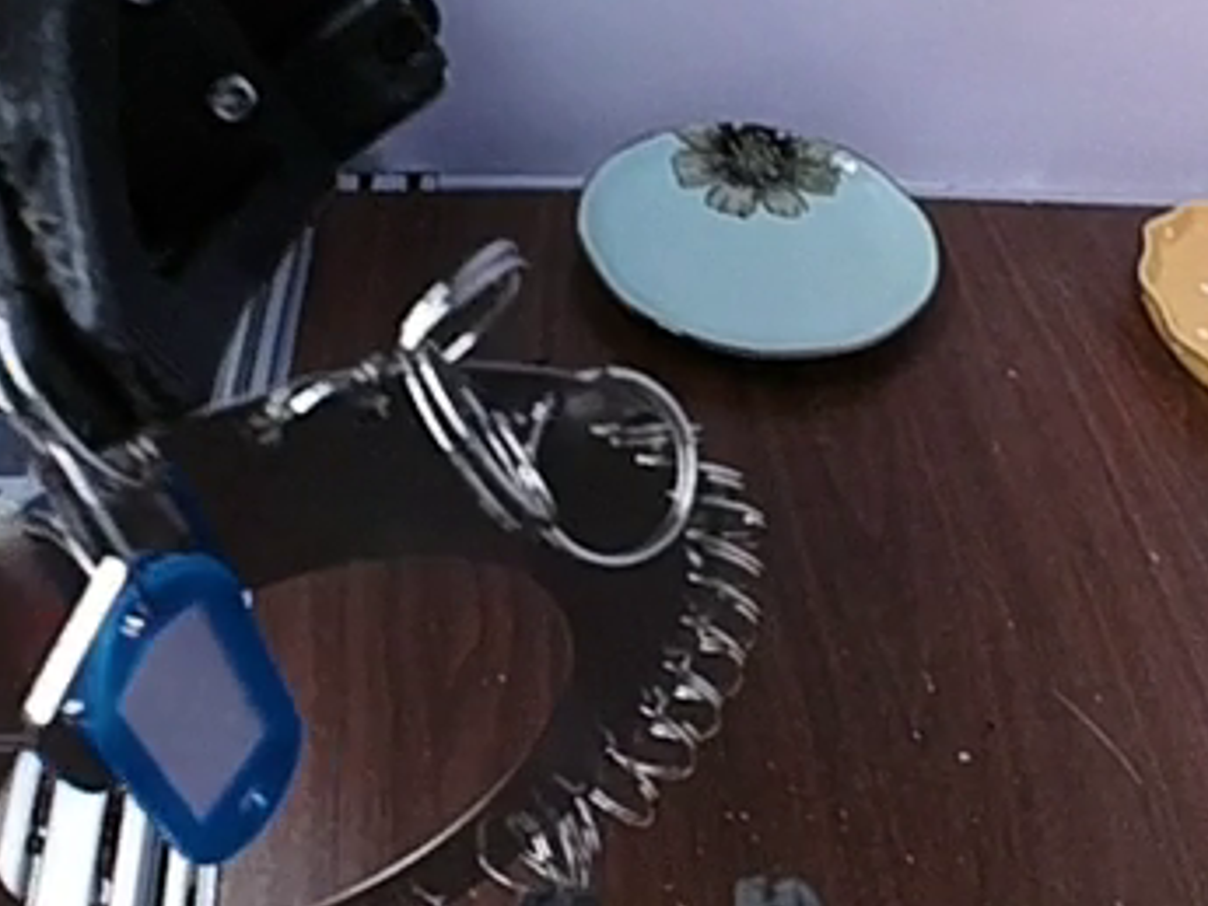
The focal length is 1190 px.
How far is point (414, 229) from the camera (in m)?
0.657
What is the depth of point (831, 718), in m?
0.449
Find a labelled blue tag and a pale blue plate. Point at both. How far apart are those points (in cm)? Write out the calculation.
Labelled blue tag: pixel (190, 715), depth: about 10.0 cm
Pale blue plate: pixel (758, 243), depth: about 65.9 cm
Gap across the image: about 12.5 cm
Depth gap = 65.9 - 10.0 = 55.9 cm
Distance = sqrt(gap across the image^2 + depth gap^2) = sqrt(12.5^2 + 55.9^2) = 57.3 cm
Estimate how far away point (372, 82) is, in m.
0.173
